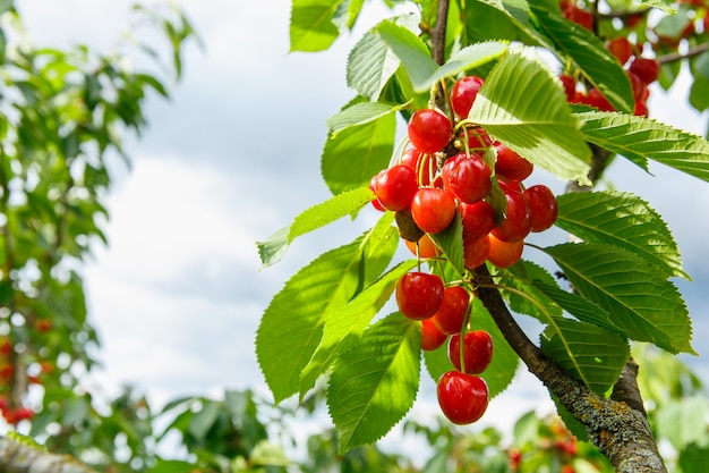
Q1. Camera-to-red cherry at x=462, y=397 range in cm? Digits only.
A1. 46.1

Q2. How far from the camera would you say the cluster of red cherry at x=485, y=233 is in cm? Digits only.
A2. 43.4

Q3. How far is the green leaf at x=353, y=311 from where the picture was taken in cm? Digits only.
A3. 46.7

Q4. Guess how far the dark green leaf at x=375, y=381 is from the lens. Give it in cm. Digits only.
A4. 48.6

